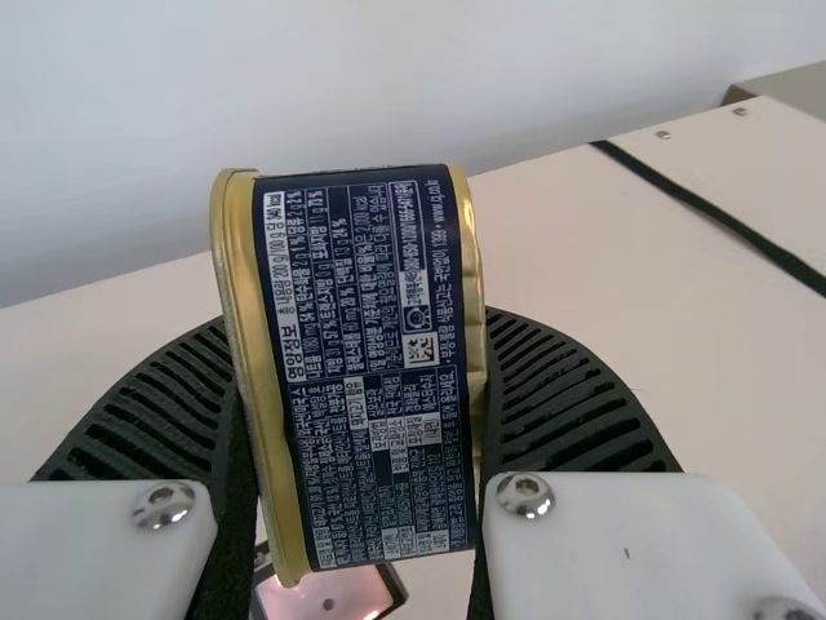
Let me know the length of the can.
[A] 1.9 centimetres
[B] 16.4 centimetres
[C] 3.9 centimetres
[D] 7.9 centimetres
Answer:
[D] 7.9 centimetres
I'm curious how wide the can is.
[A] 9.5 centimetres
[B] 4.7 centimetres
Answer:
[B] 4.7 centimetres
